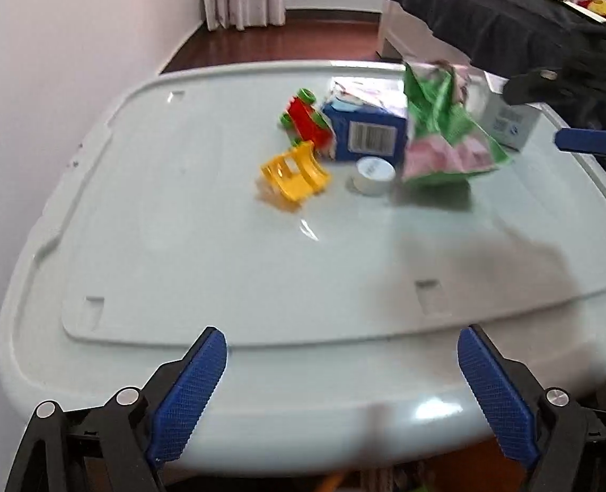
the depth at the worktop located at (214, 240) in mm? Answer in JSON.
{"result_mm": 224}
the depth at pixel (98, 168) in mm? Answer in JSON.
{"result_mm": 282}
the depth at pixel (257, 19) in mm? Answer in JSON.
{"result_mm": 1590}
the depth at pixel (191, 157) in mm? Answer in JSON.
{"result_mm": 285}
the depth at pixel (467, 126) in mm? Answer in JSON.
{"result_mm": 228}
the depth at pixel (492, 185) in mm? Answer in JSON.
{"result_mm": 264}
